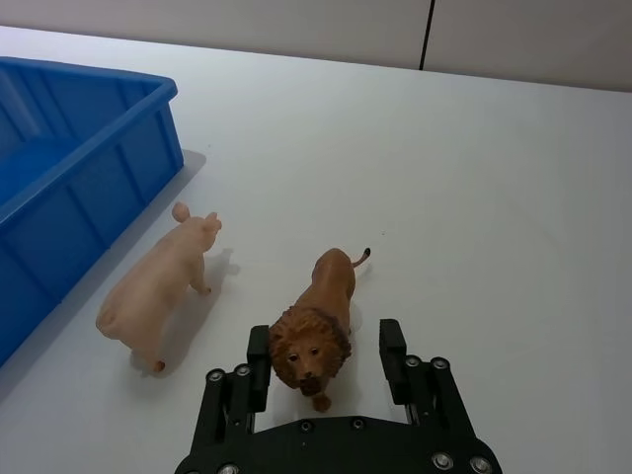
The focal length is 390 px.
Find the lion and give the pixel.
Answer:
(335, 281)

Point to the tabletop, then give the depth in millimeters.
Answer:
(494, 178), 326 millimeters

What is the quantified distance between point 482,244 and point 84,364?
0.860 feet

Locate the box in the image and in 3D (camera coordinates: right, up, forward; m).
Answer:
(90, 189), at (-0.139, 0.030, 0.240)

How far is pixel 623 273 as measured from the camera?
0.836 ft

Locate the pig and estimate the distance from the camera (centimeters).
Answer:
(159,286), 19.6 centimeters

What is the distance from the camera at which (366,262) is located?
26.5 centimetres

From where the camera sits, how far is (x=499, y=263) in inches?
10.38

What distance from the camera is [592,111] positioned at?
1.284 feet

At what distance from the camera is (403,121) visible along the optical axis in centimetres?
38.7

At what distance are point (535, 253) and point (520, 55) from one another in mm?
280

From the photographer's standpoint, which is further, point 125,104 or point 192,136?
point 192,136

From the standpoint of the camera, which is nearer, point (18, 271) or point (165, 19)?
point (18, 271)

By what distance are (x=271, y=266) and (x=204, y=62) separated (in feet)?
1.119

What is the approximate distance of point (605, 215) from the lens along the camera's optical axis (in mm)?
293

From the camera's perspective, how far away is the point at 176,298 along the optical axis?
0.208m

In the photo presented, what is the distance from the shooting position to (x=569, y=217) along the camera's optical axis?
0.292 m

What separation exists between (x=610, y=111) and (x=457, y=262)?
27.9cm

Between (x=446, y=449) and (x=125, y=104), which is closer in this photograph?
(x=446, y=449)

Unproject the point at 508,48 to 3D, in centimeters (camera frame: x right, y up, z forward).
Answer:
(21.6, 21.1, 43.1)

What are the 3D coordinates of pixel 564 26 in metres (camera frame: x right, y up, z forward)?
(0.259, 0.219, 0.400)
